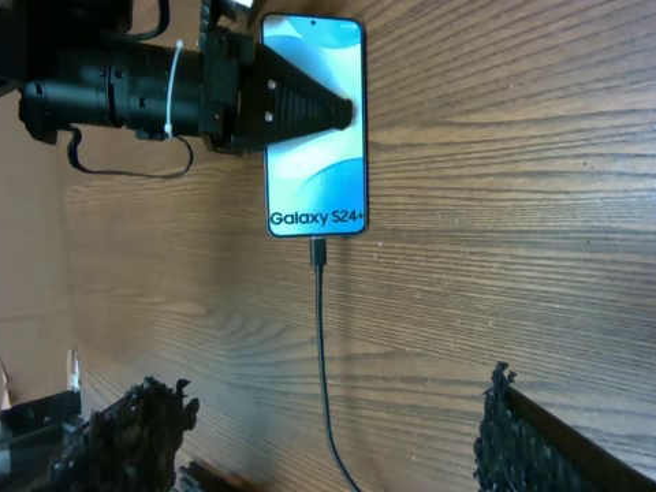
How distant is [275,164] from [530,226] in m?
0.18

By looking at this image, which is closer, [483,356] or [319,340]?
[483,356]

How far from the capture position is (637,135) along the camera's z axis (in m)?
0.22

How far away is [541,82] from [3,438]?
3499 millimetres

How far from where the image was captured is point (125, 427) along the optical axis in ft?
0.23

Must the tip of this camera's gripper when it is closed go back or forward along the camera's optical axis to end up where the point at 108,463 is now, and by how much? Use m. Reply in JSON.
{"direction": "back", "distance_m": 0.029}

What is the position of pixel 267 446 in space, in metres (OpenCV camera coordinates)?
(-0.062, 0.205, 0.454)

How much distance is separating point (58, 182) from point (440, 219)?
0.78 m

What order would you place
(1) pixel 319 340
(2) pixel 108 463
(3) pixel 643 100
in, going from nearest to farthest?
(2) pixel 108 463 → (3) pixel 643 100 → (1) pixel 319 340

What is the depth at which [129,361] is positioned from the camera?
67.2cm

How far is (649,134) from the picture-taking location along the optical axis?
217mm

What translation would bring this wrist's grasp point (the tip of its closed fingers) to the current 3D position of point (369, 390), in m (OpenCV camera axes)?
(0.032, 0.081, 0.260)

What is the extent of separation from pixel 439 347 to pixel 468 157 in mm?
131

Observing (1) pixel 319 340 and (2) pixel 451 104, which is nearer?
(2) pixel 451 104

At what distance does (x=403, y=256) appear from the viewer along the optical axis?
323 mm

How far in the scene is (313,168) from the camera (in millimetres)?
328

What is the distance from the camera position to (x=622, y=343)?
233mm

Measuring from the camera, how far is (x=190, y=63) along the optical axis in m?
0.27

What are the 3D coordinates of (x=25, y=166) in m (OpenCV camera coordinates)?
(-0.529, -0.140, 0.779)

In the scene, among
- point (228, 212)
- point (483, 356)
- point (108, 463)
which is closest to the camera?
point (108, 463)

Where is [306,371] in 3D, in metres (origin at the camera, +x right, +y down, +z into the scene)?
(-0.019, 0.114, 0.404)

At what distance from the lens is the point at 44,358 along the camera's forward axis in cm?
78.5

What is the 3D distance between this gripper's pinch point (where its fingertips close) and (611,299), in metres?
0.21

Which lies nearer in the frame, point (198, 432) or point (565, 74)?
point (565, 74)

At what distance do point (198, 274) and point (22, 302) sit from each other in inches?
17.92

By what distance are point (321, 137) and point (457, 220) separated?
115 millimetres

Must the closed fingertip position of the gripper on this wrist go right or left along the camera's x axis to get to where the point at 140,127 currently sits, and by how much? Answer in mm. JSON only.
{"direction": "left", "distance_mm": 123}
